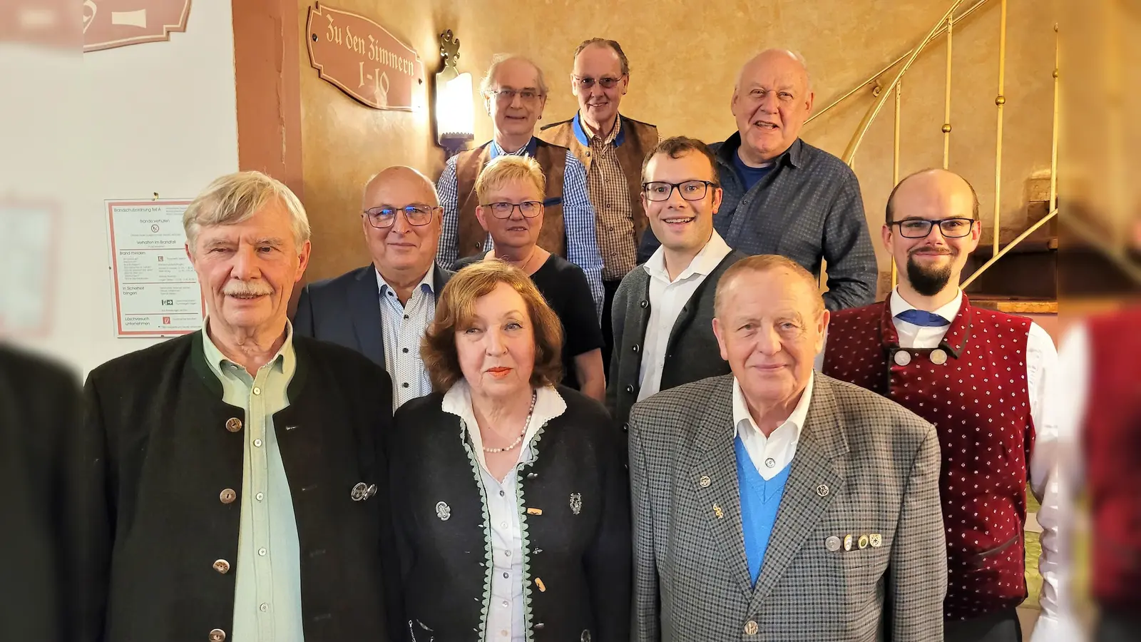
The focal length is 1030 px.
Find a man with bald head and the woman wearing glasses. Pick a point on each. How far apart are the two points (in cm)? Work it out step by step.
Man with bald head: at (960, 395), depth ≈ 156.6 cm
Woman wearing glasses: at (543, 267), depth ≈ 200.4 cm
Gap in the image plane ≈ 68.1 cm
Depth gap = 200.4 - 156.6 = 43.8 cm
Distance = √(gap in the image plane² + depth gap²) = √(68.1² + 43.8²) = 81.0 cm
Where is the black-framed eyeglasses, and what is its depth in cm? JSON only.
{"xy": [928, 224], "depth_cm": 162.9}
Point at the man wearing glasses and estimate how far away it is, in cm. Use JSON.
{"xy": [608, 159], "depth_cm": 261.7}
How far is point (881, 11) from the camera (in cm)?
367.5
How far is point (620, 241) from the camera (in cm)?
251.4
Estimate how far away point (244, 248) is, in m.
1.45
